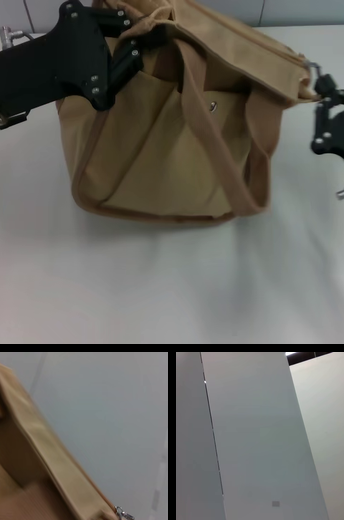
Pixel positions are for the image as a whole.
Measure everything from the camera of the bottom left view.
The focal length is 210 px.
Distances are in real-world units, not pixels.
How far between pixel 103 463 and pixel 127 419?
4.80 inches

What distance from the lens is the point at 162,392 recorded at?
510 millimetres

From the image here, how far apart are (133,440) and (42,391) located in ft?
0.995

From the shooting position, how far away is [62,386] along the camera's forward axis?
0.608 metres

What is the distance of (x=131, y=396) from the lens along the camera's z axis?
532 millimetres

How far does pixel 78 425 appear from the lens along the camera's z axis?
1.832 feet

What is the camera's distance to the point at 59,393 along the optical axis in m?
0.605

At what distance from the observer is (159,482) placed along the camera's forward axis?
462mm

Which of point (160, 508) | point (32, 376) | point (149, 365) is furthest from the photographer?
point (32, 376)

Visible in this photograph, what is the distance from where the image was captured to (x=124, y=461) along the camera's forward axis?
19.59 inches

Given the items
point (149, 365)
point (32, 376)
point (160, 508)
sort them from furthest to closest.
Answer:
point (32, 376), point (149, 365), point (160, 508)

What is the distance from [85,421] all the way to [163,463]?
0.215 meters

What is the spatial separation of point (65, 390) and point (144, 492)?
34.1 centimetres

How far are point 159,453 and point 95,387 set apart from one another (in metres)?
0.239

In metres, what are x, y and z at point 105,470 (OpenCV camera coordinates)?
(0.051, 0.082, 0.506)

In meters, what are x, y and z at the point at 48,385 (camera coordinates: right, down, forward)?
(-0.105, -0.150, 0.625)

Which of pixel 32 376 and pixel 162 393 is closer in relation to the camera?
pixel 162 393

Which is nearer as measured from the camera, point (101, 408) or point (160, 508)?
point (160, 508)

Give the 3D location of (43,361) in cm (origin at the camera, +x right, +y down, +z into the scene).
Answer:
(-12.3, -22.9, 65.4)

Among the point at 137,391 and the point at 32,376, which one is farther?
the point at 32,376

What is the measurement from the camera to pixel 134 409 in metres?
0.521

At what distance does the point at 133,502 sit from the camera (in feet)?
1.538

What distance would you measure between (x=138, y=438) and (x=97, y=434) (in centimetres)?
10.1
